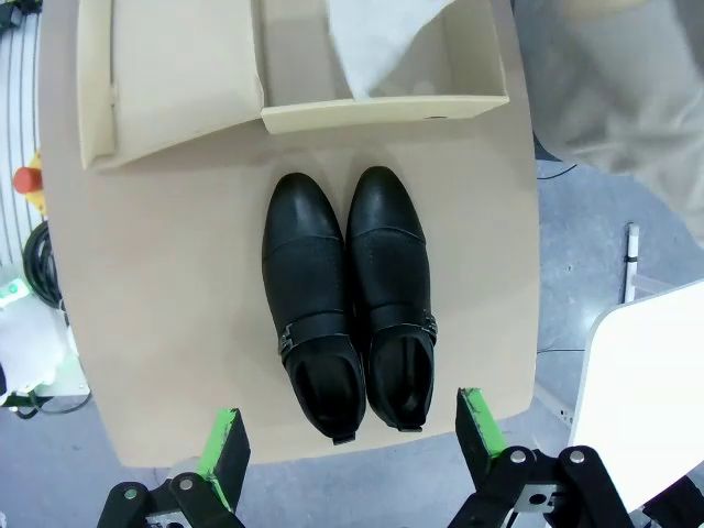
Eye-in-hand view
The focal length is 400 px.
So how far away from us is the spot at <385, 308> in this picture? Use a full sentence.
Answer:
Looking through the camera, the spot at <385, 308> is about 0.345 metres away.
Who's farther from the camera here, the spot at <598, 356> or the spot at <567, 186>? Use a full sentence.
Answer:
Between the spot at <598, 356> and the spot at <567, 186>, the more distant from the lens is the spot at <567, 186>.
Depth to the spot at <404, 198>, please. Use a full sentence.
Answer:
The image puts the spot at <404, 198> at a depth of 0.374 metres.
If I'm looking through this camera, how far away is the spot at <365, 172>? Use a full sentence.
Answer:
The spot at <365, 172> has a depth from the camera of 0.381 metres.
